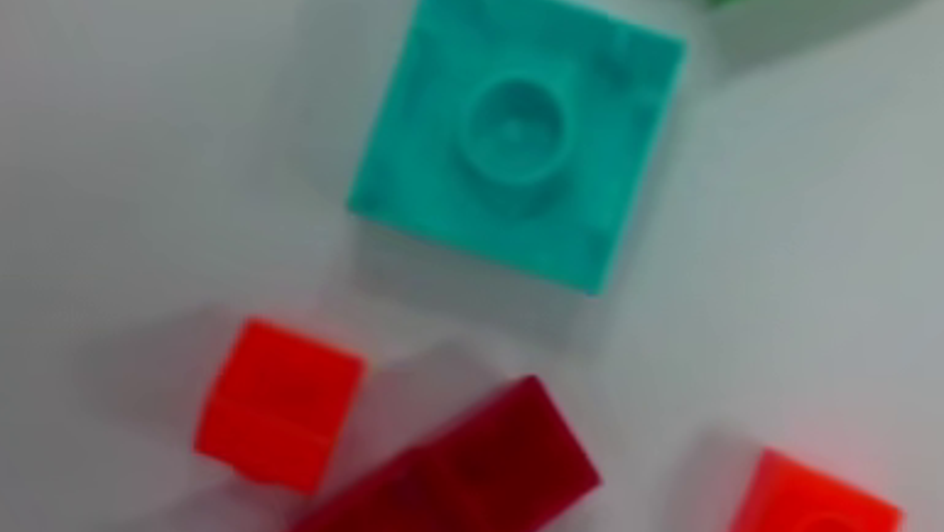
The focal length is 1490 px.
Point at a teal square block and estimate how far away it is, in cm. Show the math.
Location: (525, 106)
Edge pixels: (391, 83), (644, 170)
Span in pixels = sqrt((644 - 391)^2 + (170 - 83)^2) = 268 px
True span: about 3.2 cm
Depth = focal length * true span / span in pixels = 1490 * 3.2 / 268 = 17.8 cm
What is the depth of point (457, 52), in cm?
17.8
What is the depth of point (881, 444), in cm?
18.4
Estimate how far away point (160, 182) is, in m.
0.185
